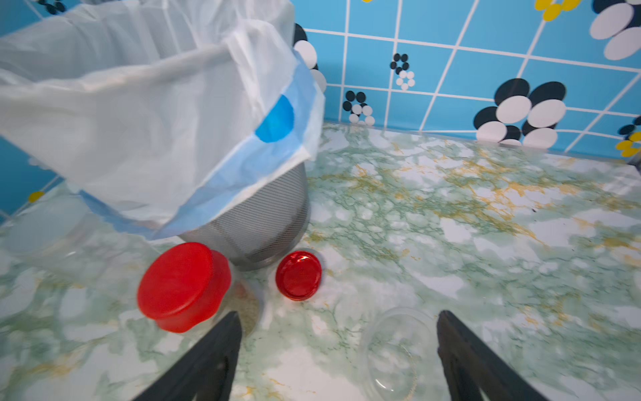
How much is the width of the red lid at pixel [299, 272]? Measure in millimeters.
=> I'd put it at 64 millimeters.
